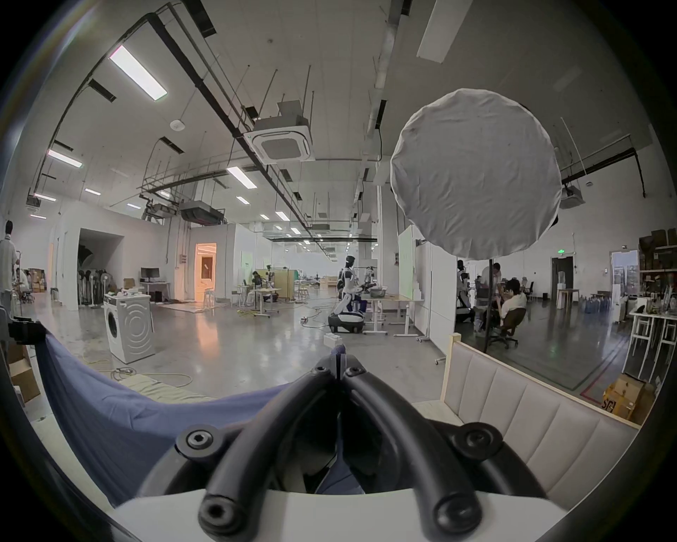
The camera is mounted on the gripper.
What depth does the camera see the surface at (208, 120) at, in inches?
140.1 in
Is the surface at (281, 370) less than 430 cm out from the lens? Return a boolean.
true
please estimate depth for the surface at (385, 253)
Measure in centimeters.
576.4 cm
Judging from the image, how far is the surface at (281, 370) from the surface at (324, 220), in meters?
6.582 m
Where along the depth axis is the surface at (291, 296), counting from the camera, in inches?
269.9 in
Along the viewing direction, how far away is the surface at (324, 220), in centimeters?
791.3 cm
